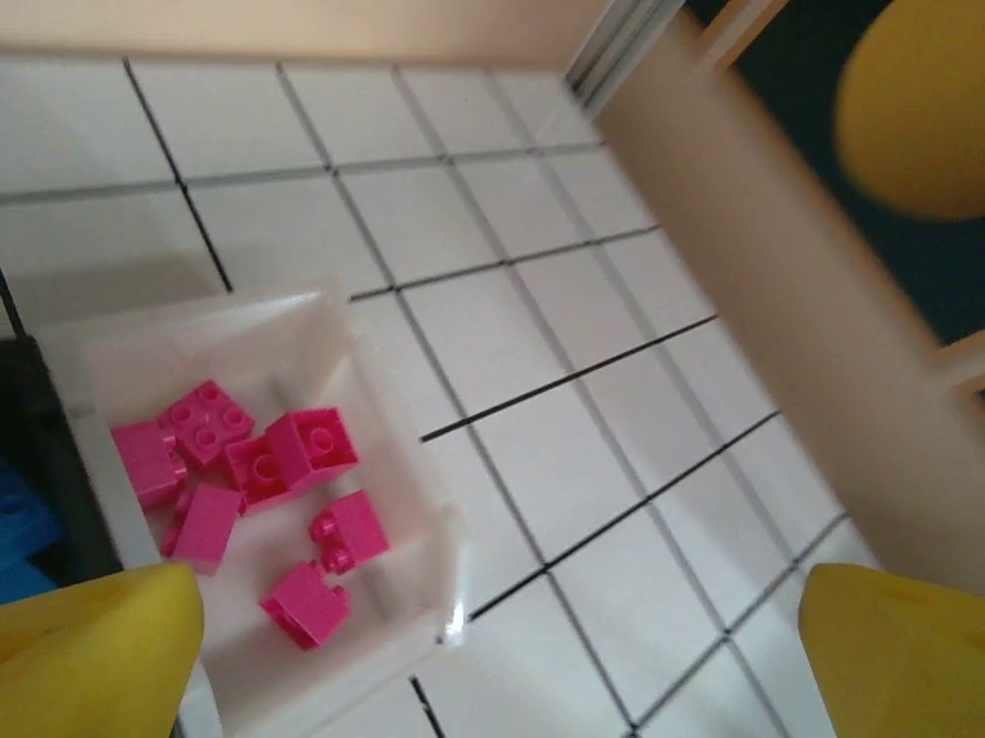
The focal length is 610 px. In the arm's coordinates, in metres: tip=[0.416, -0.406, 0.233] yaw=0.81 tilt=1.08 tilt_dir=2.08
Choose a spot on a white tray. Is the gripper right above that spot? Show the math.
White tray: at (404, 463)
Going straight down, the gripper lands at: (250, 682)
Error right in the picture: about 0.037 m
Error up in the picture: about 0.085 m
Picture right, in the arm's axes = (cos(yaw), sin(yaw)) = (cos(0.81), sin(0.81)) = (0.689, 0.724)
Picture up, in the arm's axes = (-sin(yaw), cos(yaw)) = (-0.724, 0.689)
Move = error right * picture right + error up * picture up = 0.037 * (0.689, 0.724) + 0.085 * (-0.724, 0.689) = (-0.036, 0.085) m
Goal = tip + move = (0.416, -0.406) + (-0.036, 0.085) = (0.380, -0.321) m
Distance to move = sqrt((-0.036)^2 + 0.085^2) = 0.092 m
Lined up (within 0.02 m)? 0.092 >= 0.02, so no
